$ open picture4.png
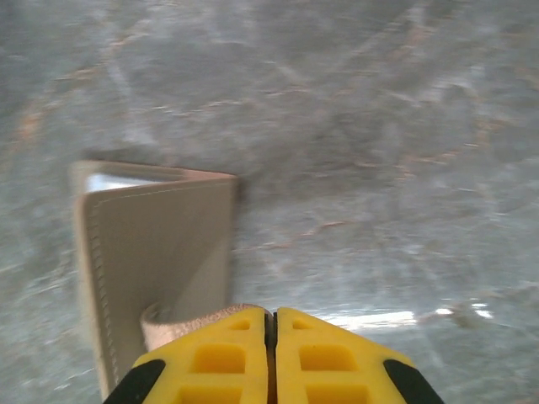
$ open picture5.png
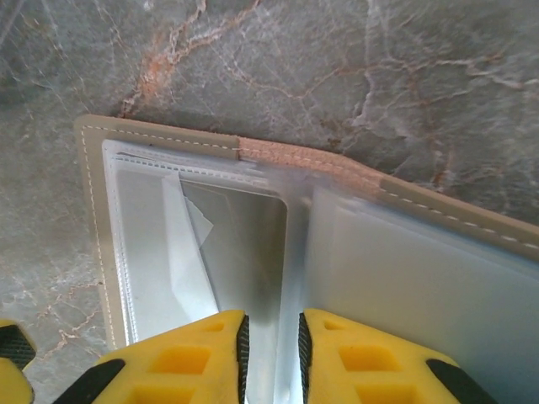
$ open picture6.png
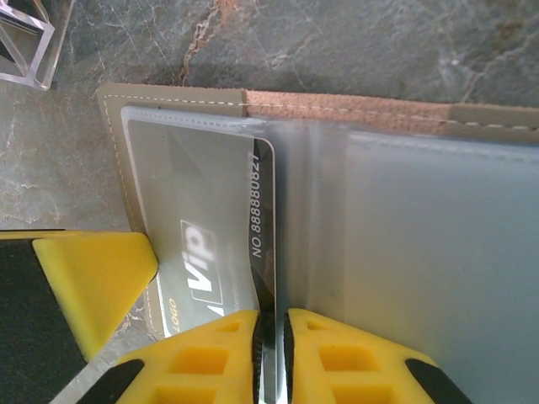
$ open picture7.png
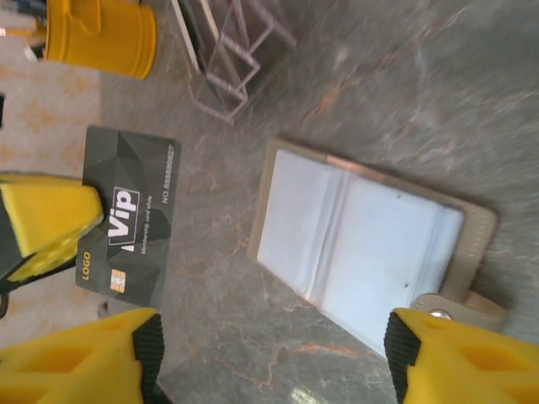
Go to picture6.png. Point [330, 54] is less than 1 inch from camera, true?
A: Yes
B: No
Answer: B
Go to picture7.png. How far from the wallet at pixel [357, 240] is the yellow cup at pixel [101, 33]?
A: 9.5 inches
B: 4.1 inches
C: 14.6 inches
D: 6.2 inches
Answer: C
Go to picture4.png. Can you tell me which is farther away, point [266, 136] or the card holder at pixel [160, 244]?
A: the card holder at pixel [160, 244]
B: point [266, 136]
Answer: B
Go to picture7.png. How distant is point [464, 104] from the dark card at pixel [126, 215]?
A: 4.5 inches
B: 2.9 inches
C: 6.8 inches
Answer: C
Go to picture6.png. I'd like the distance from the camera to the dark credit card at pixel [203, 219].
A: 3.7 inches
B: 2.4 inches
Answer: A
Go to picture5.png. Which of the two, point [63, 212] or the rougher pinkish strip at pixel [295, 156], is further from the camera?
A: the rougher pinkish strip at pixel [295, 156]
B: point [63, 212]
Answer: B
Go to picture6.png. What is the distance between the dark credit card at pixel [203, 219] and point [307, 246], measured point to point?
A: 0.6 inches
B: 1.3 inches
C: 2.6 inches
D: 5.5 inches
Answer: B
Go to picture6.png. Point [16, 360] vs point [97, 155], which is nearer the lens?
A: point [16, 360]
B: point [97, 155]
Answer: A
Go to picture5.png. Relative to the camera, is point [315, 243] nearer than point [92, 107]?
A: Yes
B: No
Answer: A
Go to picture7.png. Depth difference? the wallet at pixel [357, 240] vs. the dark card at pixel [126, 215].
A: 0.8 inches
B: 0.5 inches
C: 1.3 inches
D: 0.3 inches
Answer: C
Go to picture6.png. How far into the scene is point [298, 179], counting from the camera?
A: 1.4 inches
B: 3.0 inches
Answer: B
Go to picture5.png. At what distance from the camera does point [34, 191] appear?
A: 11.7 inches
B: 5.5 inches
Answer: B
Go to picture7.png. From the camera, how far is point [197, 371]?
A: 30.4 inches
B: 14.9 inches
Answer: B
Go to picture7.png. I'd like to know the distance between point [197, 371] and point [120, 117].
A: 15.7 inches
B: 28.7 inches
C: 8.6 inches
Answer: A
